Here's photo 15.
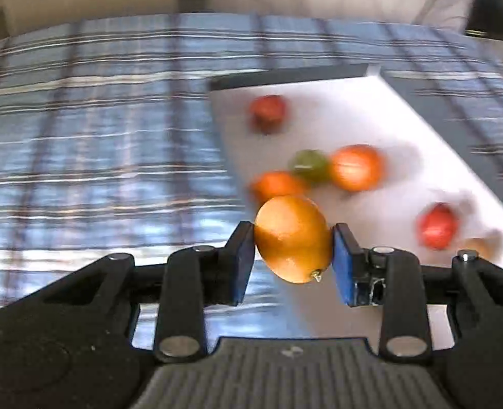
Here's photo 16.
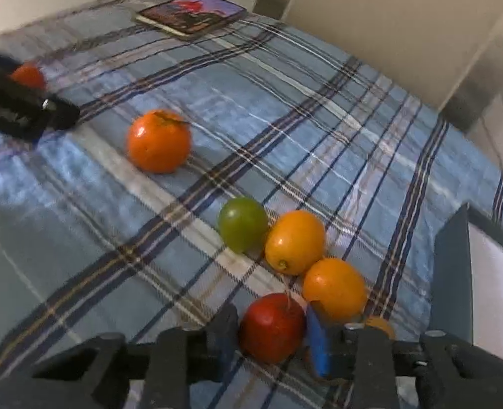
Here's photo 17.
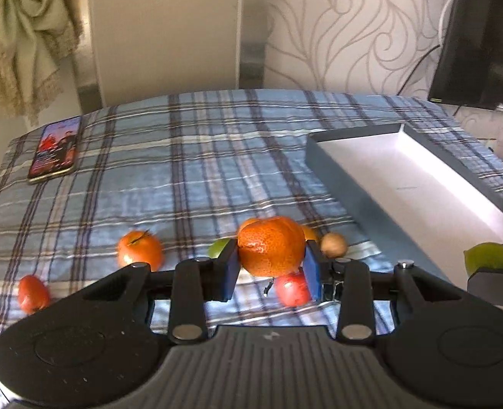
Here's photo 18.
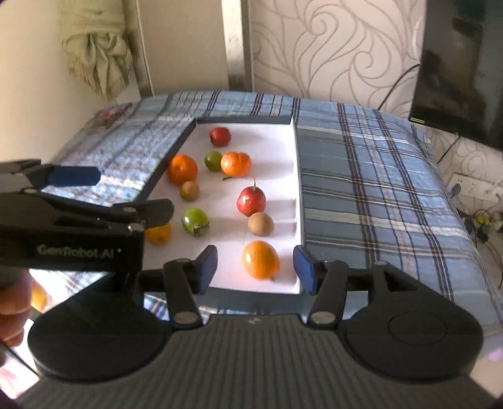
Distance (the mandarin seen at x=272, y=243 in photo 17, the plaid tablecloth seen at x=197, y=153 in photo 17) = 0.25 metres.
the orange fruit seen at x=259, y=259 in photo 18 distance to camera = 0.18 metres.
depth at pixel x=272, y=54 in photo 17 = 0.57 metres.
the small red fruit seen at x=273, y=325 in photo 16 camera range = 0.15 metres.
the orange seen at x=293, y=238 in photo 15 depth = 0.14 metres.
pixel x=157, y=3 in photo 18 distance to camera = 0.47 metres.
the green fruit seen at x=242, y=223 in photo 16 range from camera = 0.19 metres.
